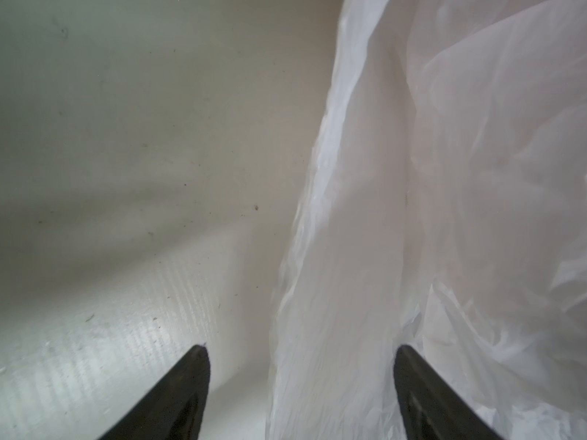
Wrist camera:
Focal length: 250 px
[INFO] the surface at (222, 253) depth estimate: 18.0 centimeters
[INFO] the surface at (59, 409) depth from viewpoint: 12.9 centimeters
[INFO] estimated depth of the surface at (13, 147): 11.3 centimeters
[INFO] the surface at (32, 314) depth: 12.1 centimeters
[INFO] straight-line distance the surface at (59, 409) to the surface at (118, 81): 16.1 centimeters
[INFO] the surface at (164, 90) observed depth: 14.9 centimeters
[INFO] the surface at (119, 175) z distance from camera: 13.8 centimeters
